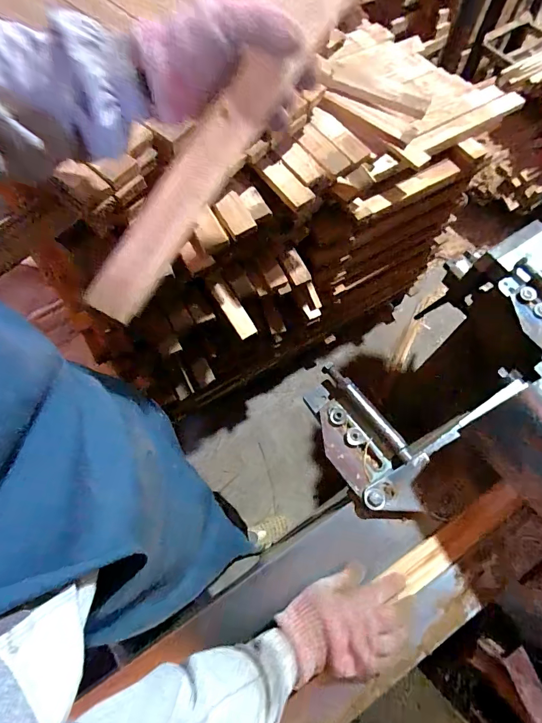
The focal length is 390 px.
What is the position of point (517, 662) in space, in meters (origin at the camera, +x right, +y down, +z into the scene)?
(0.523, 0.640, 0.820)

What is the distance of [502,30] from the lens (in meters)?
1.554

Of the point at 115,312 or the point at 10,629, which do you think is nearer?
the point at 10,629

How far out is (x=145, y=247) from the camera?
360mm

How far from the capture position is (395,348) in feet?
5.320

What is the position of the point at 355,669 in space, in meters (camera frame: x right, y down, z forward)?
(0.104, 0.378, 0.472)

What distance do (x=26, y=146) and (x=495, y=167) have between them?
174.7 cm

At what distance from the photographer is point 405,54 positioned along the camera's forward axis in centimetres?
97.9

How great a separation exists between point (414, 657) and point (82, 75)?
71.0 cm

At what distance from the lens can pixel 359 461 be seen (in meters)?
0.599

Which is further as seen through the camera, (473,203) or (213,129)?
(473,203)

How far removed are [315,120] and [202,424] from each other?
1052mm

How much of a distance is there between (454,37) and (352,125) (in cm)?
140.5

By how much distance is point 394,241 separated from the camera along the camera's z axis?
105.3cm

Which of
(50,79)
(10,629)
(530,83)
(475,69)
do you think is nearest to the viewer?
(10,629)

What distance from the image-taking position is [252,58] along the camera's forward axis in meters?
0.327

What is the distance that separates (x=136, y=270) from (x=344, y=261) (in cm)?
72.2

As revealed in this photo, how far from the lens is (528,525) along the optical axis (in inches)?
20.94

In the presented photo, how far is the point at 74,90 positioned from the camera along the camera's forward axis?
12.24 inches

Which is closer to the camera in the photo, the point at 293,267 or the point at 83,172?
the point at 83,172

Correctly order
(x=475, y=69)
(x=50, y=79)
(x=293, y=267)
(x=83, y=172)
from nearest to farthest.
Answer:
(x=50, y=79) < (x=83, y=172) < (x=293, y=267) < (x=475, y=69)

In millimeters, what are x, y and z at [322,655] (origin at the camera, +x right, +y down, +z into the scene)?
(62, 356, 467)

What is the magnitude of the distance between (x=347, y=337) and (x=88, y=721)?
4.872 feet
